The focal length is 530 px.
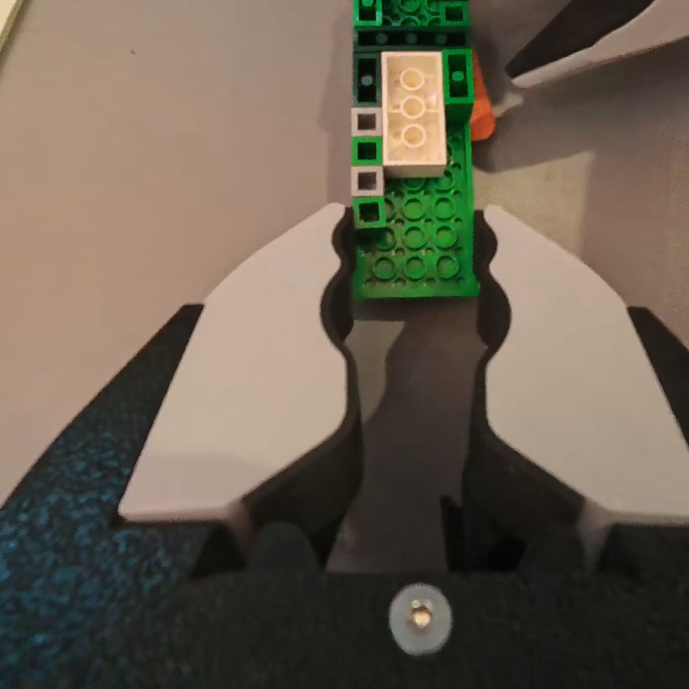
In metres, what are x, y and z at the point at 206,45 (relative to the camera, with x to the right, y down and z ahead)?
(-0.041, -0.092, 0.155)

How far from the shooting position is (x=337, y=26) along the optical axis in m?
0.155

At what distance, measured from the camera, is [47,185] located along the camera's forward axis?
15.4 cm

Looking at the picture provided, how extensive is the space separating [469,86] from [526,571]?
0.111m

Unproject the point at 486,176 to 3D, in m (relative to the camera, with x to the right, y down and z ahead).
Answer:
(0.045, -0.053, 0.153)

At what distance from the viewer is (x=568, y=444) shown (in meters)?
0.070

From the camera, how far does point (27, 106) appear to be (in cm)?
15.5

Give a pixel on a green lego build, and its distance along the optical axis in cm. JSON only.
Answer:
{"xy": [412, 232], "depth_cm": 13.8}

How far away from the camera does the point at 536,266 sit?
9.8 cm

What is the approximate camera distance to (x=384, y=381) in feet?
0.499

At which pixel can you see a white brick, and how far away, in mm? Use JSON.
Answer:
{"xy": [412, 115], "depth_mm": 127}

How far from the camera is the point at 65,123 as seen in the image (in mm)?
155

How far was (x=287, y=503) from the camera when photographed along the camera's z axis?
0.239 ft
